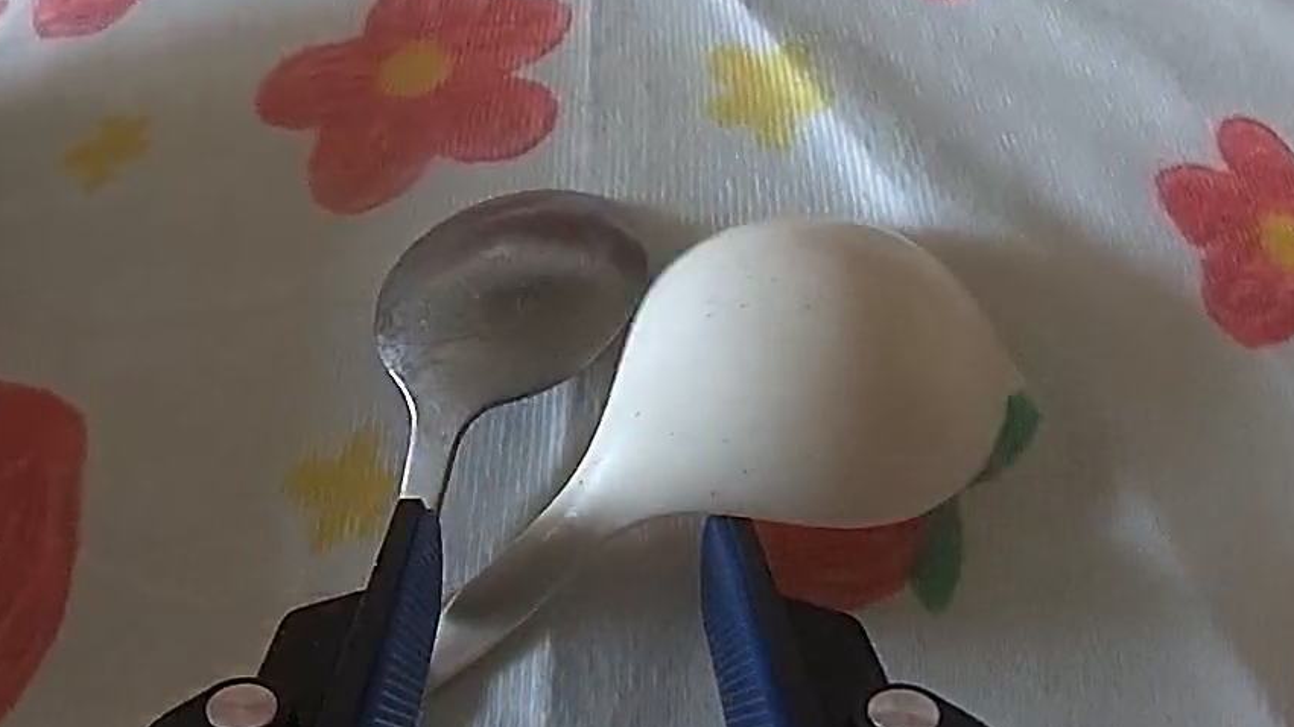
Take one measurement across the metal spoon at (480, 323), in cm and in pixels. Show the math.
True size ≈ 4.7 cm
Edges: (403, 395), (608, 205)
Size in pixels = √((608 - 403)² + (395 - 205)²) = 280 px
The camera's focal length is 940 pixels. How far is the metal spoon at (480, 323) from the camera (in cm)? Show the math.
Distance = focal length · true size / size in pixels = 940 · 4.7 / 280 = 15.8 cm
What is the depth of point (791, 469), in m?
0.112
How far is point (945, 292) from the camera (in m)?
0.126
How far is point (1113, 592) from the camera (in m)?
0.114
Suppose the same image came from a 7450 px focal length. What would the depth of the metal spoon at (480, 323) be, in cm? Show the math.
Distance = focal length · true size / size in pixels = 7450 · 4.7 / 280 = 125.1 cm
